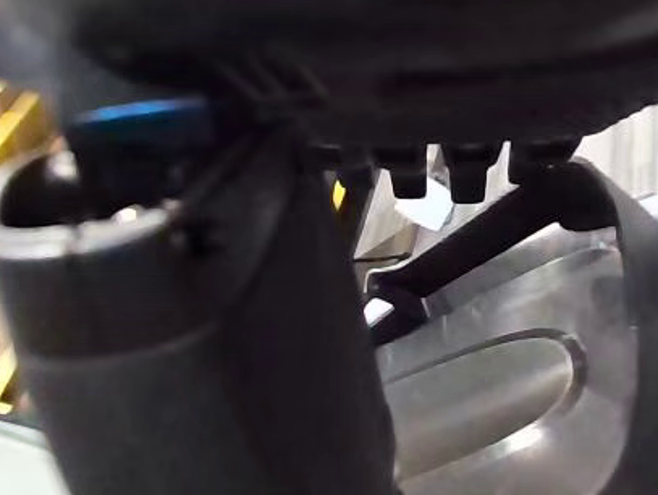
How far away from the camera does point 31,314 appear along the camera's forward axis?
0.05 m

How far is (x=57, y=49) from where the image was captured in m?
0.06

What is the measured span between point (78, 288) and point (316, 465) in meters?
0.04

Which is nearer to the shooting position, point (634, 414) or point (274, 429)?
point (274, 429)

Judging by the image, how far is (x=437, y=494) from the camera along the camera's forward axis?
0.16m

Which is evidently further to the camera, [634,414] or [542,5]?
[634,414]

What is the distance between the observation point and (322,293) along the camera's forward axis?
0.07 meters

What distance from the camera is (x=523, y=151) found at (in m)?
0.12

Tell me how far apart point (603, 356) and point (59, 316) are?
0.487 ft

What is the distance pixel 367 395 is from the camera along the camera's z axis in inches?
2.95

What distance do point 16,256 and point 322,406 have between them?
0.04m

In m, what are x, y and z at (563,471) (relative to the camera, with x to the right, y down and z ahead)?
(0.067, 0.065, 0.135)

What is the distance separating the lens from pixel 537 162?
12.3 cm

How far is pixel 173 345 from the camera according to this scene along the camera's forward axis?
2.12 inches

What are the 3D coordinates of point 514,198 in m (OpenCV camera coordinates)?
(0.070, -0.018, 0.178)

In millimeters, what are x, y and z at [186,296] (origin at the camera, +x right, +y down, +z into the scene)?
(-14, 5, 53)

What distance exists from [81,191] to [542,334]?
6.14 inches

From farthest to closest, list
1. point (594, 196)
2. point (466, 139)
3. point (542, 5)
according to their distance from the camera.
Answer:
point (594, 196)
point (466, 139)
point (542, 5)

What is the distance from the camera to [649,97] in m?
0.06

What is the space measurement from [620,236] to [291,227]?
0.419ft

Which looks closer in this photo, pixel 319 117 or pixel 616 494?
pixel 319 117

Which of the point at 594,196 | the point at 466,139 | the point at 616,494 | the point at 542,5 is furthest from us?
the point at 594,196

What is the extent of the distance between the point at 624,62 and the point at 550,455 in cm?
12.7
